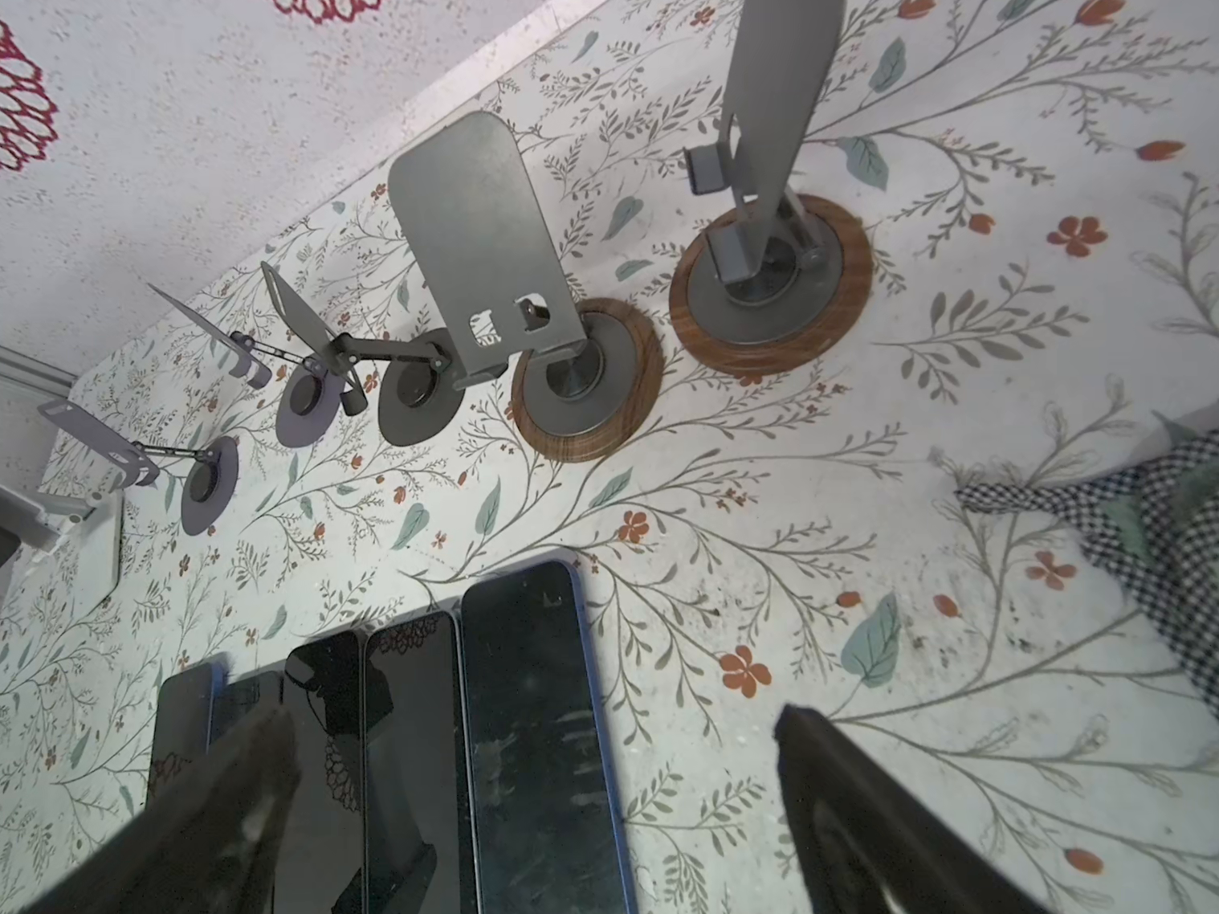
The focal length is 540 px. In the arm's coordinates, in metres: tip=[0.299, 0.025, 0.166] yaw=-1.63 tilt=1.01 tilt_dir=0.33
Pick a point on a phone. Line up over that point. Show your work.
Phone: pixel (556, 871)
Going straight down, the gripper lands at: (741, 723)
Error right in the picture ≈ -0.084 m
Error up in the picture ≈ -0.055 m
Picture right, in the arm's axes = (cos(yaw), sin(yaw)) = (cos(-1.63), sin(-1.63)) = (-0.059, -0.998)
Picture up, in the arm's axes = (-sin(yaw), cos(yaw)) = (0.998, -0.059)
Move = error right * picture right + error up * picture up = -0.084 * (-0.059, -0.998) + (-0.055) * (0.998, -0.059) = (-0.050, 0.087) m
Goal = tip + move = (0.299, 0.025) + (-0.050, 0.087) = (0.249, 0.112) m
Distance to move = sqrt((-0.050)^2 + 0.087^2) = 0.100 m
Lined up before the move (within 0.02 m)? 0.100 >= 0.02, so no
